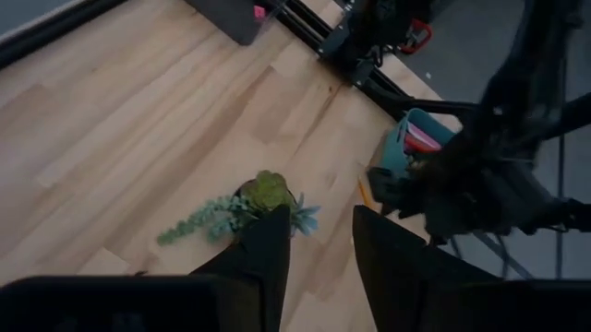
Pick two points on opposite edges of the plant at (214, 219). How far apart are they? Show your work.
True size ≈ 13.3 cm
Endpoints: (160, 244), (247, 204)
Size in pixels = sqrt((247 - 160)^2 + (244 - 204)^2) = 96 px
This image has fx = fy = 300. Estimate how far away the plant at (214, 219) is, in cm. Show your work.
Distance = focal length * true size / size in pixels = 300 * 13.3 / 96 = 41.6 cm
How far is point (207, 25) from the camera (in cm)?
56.4
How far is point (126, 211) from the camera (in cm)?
40.4
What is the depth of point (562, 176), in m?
2.71
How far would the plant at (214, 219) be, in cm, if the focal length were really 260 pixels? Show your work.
Distance = focal length * true size / size in pixels = 260 * 13.3 / 96 = 36.0 cm
